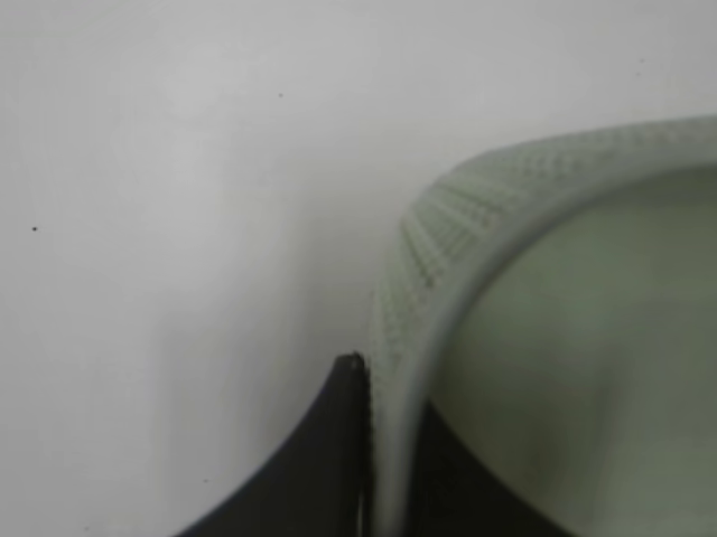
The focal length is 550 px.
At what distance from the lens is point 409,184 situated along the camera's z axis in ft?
0.68

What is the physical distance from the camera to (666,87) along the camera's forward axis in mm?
211

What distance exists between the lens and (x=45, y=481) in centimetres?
20.7

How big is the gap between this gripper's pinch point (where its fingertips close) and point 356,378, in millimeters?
17

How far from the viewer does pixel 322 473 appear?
75 mm

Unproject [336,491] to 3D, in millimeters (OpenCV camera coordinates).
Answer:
(-3, 32, 73)

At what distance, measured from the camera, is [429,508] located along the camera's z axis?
0.220 ft

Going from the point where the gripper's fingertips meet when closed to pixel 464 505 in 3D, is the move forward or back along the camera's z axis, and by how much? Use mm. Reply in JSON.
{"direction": "back", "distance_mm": 52}

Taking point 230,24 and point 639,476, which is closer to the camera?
point 639,476

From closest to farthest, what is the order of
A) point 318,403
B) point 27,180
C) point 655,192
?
1. point 318,403
2. point 655,192
3. point 27,180

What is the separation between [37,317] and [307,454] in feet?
0.53

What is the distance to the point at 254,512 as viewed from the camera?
0.07 m

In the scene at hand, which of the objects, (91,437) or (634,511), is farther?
(91,437)

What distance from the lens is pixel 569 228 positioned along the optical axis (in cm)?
15.6

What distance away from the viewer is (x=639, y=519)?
0.17 meters

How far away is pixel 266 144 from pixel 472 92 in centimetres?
7.9

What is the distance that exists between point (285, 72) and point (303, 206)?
0.159ft

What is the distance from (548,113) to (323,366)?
0.422 feet

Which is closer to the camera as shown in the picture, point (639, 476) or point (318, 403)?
point (318, 403)

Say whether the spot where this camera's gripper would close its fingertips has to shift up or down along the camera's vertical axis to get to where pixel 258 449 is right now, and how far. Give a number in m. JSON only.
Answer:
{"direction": "down", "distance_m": 0.044}

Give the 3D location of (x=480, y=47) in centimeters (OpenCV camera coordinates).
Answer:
(4.3, -7.5, 20.3)

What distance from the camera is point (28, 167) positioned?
19.4cm

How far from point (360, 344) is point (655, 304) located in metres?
0.10

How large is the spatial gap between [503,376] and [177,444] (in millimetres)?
127

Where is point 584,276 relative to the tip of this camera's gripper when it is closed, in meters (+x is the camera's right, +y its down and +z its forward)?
(0.061, -0.025, 0.038)

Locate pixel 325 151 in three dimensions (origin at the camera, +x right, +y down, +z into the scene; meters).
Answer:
(-0.013, -0.037, 0.203)

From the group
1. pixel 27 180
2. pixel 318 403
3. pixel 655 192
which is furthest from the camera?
pixel 27 180
